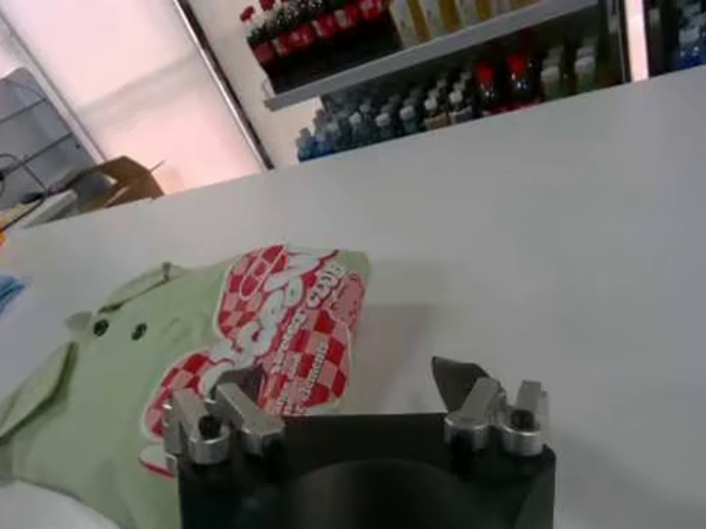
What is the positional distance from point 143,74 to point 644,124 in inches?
98.61

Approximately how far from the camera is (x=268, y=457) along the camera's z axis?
0.486 ft

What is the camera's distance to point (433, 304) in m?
0.302

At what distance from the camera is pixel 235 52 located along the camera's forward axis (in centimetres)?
207.0

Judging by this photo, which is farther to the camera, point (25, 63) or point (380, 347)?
point (25, 63)

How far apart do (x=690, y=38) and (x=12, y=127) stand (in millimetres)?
3197

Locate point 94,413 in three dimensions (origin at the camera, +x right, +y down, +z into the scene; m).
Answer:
(-0.171, 0.098, 0.307)

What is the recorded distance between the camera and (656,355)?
216 millimetres

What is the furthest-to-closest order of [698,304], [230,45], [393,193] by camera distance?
1. [230,45]
2. [393,193]
3. [698,304]

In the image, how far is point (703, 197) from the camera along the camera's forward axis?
0.278 metres

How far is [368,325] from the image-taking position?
31.2 centimetres

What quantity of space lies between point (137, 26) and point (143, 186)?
0.873m

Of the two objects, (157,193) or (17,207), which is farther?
(157,193)

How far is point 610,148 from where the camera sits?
0.352 meters

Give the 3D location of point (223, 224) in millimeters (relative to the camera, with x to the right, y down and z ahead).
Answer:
(-152, -46, 554)

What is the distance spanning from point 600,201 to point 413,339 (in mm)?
153

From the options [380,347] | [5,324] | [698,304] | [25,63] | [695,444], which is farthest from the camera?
[25,63]

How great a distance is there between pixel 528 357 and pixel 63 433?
0.297m

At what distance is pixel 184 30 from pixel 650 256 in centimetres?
228.3

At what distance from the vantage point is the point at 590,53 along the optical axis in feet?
3.463

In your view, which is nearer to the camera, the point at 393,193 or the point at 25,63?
the point at 393,193

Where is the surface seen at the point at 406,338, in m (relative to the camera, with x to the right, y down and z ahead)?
(0.032, 0.045, 0.289)

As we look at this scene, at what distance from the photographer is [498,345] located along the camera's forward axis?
25.6 centimetres
